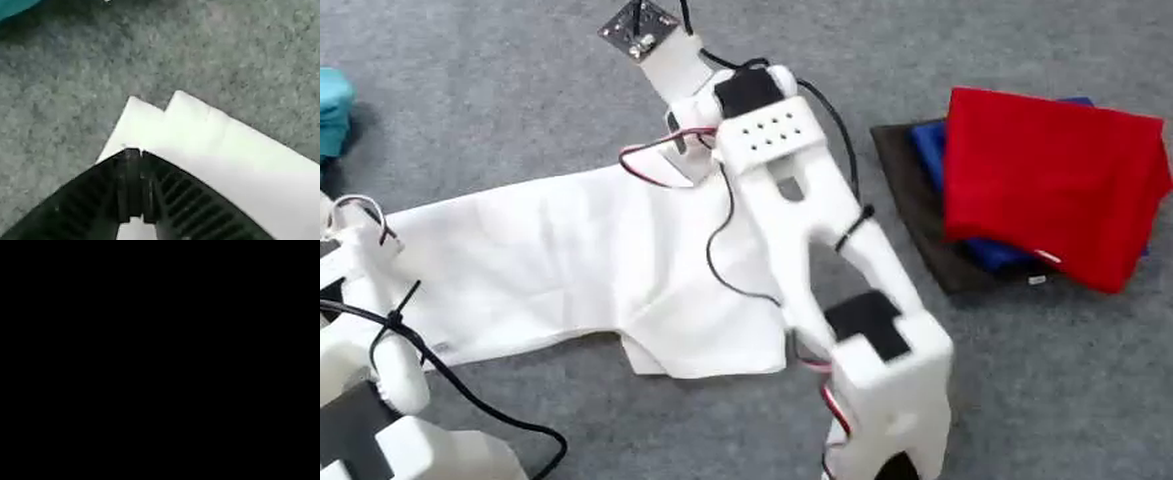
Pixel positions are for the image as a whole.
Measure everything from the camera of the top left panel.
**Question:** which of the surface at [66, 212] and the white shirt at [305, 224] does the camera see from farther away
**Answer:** the white shirt at [305, 224]

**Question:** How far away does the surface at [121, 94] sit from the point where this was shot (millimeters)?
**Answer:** 154 mm

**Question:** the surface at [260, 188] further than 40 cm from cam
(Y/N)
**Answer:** N

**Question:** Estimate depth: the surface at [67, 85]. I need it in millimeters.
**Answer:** 152 mm

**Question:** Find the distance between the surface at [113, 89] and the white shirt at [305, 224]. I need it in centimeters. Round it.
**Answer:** 8 cm

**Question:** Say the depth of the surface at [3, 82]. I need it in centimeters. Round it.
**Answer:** 15 cm

